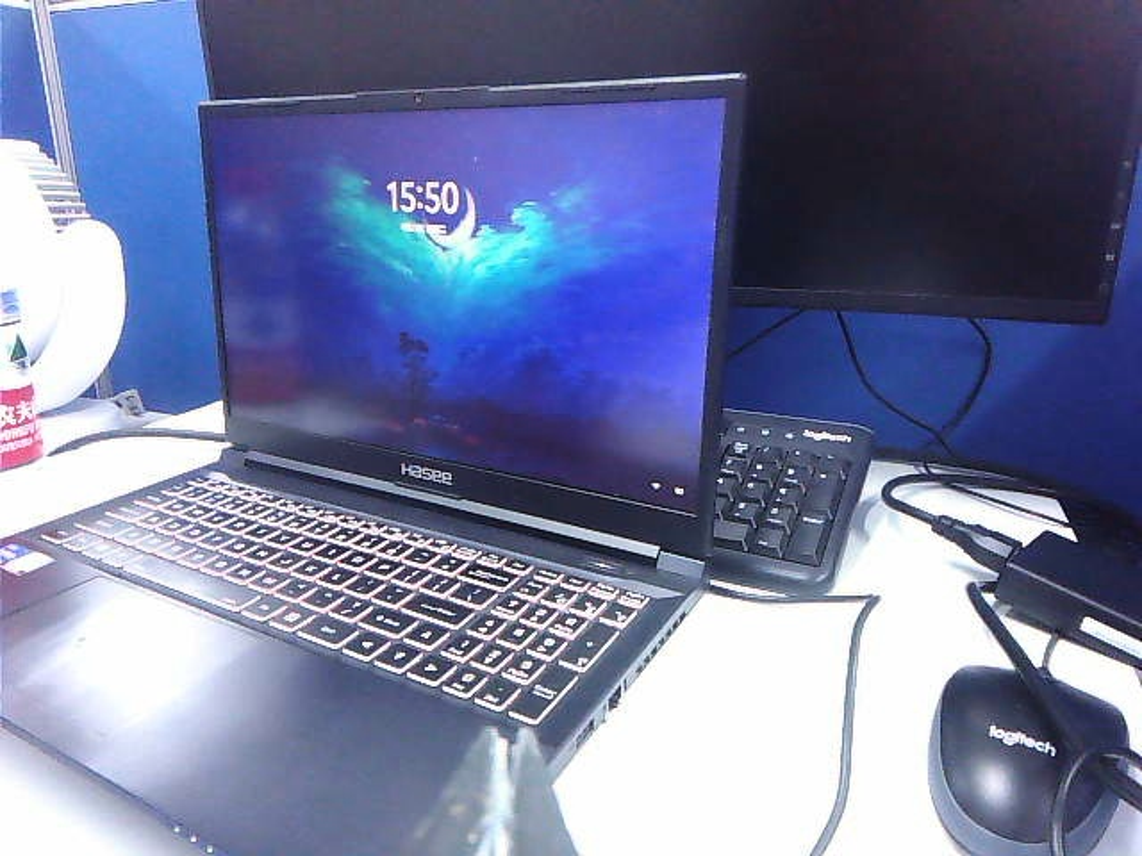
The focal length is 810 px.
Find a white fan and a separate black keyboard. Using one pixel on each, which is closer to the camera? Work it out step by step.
White fan: at (61, 257), depth ≈ 69.9 cm
Separate black keyboard: at (791, 480), depth ≈ 49.2 cm
Compare the depths: 49.2 < 69.9
Closer to the camera: separate black keyboard
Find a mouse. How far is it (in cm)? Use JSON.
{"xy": [996, 753], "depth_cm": 27.1}
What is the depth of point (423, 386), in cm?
48.0
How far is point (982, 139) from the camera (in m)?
0.448
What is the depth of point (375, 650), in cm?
35.1
